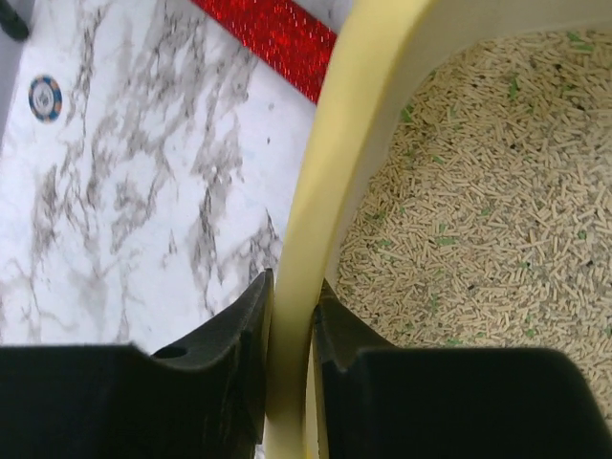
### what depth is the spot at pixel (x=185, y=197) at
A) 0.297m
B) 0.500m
A)

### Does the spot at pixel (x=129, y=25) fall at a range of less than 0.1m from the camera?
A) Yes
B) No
B)

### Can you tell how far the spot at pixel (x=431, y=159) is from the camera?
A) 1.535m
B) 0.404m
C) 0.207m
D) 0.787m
C)

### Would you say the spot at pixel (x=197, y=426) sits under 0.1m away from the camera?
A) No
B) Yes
B)

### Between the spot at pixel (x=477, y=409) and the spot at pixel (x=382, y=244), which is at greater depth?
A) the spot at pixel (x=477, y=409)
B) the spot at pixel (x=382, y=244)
B)

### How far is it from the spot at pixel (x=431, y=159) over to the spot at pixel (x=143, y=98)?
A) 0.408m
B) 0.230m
B)

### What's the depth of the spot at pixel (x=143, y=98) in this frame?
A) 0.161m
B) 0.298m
B)

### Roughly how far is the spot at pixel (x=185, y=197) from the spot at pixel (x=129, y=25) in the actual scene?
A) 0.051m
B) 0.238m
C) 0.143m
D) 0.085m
C)

